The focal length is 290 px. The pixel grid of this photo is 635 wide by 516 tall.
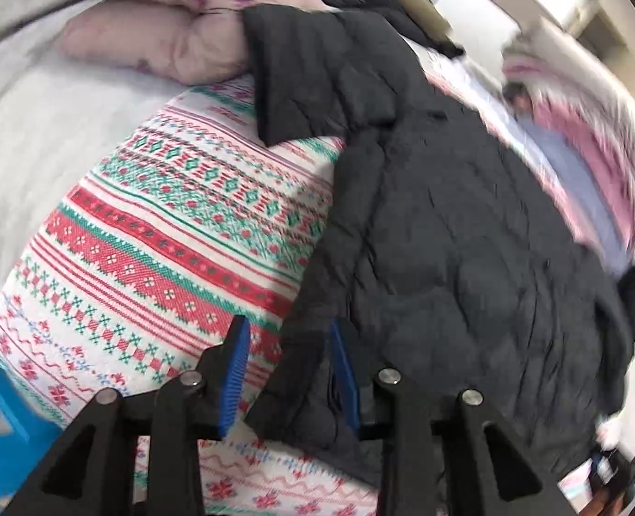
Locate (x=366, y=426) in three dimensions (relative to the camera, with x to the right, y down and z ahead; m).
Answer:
(0.014, 0.045, 0.065)

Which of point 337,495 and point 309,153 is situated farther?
point 309,153

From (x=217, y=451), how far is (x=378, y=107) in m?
0.320

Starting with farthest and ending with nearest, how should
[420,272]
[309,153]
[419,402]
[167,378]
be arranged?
[309,153]
[420,272]
[167,378]
[419,402]

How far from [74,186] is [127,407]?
7.14 inches

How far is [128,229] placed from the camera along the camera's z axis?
0.515ft

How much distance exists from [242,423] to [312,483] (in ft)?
0.203

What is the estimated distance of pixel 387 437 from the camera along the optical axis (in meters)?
0.064

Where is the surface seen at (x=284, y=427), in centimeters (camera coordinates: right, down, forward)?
(-1.6, 9.3, 13.4)

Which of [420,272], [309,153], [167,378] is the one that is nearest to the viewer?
[167,378]

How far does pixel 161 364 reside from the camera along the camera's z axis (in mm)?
134

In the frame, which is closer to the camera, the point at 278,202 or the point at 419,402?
the point at 419,402

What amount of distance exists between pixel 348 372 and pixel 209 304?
0.362ft

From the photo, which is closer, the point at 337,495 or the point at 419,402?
the point at 419,402

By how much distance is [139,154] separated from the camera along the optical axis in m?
0.181

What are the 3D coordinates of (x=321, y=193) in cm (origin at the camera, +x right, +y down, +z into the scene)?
(0.4, -5.4, 23.5)

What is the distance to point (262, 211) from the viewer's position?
0.204 meters

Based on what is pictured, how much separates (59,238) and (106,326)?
7.4 cm

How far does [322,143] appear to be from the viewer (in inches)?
10.47

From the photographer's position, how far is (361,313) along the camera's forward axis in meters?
0.170

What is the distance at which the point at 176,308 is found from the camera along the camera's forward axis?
15.1 cm

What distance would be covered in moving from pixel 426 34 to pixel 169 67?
823mm

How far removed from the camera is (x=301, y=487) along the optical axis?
0.431ft
